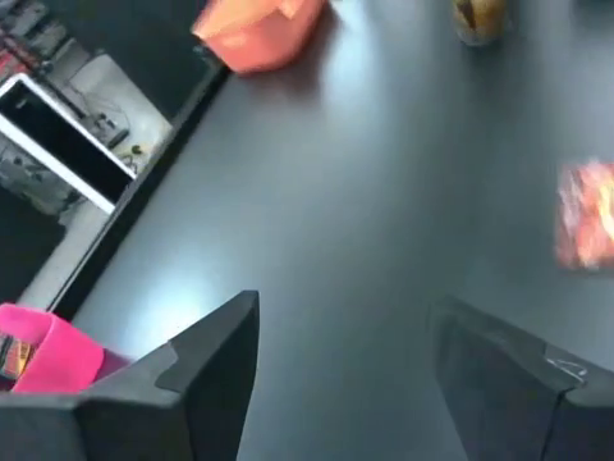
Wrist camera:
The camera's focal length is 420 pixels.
(1) How far does the spot at pixel (x=337, y=133) lie from the point of view of this shot, in inches?
Solution: 17.6 inches
(2) Can you tell if the spot at pixel (x=23, y=246) is closer to the camera than the spot at pixel (x=195, y=389)?
Solution: no
(3) Let me know the depth of the spot at pixel (x=440, y=202). In inches, please.
Solution: 13.0 inches
(4) Work out whether the spot at pixel (x=227, y=397) or the spot at pixel (x=595, y=209) is the more distant one.
Solution: the spot at pixel (x=595, y=209)
